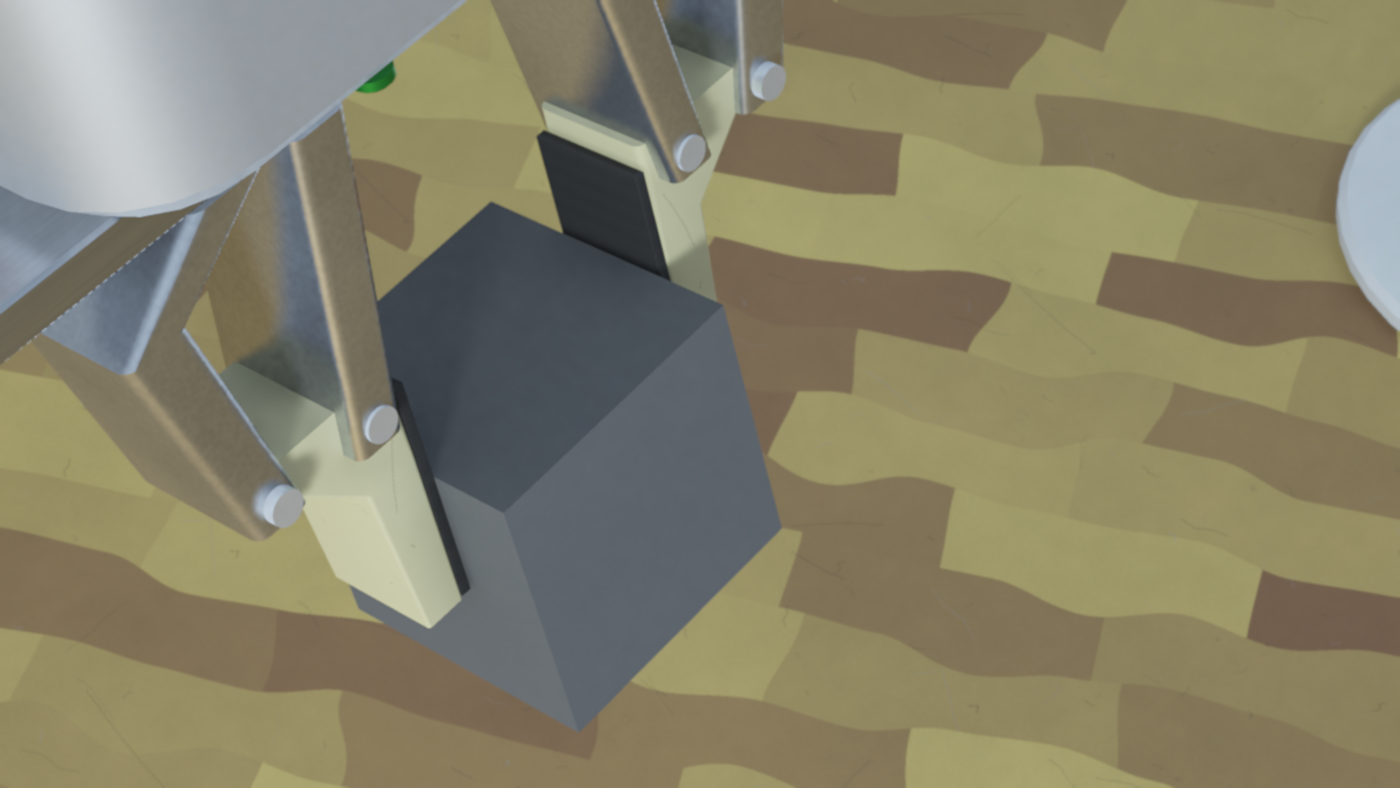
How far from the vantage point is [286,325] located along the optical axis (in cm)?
37.1

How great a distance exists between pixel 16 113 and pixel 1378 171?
0.625 metres

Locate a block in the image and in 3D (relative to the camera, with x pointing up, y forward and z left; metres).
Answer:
(572,457), at (-0.007, 0.391, 0.015)

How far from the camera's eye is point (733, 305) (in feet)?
2.887

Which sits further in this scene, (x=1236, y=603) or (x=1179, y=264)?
(x=1179, y=264)

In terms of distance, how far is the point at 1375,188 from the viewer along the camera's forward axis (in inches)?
35.23

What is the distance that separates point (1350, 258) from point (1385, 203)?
0.066ft

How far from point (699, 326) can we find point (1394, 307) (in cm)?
50.2

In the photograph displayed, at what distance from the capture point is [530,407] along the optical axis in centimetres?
39.6

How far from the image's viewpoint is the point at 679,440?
40.6cm

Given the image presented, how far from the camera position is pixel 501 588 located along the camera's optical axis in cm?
39.9

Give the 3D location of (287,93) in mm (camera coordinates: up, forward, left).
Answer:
(29, 332, 40)

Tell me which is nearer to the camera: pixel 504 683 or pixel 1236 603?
pixel 504 683

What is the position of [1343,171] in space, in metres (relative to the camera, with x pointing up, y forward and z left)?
(0.059, 0.901, -0.171)

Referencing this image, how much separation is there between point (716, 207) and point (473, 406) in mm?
507

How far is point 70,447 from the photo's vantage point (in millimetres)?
850

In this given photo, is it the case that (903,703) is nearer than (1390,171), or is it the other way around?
(903,703)

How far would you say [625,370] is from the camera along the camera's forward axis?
0.398 m
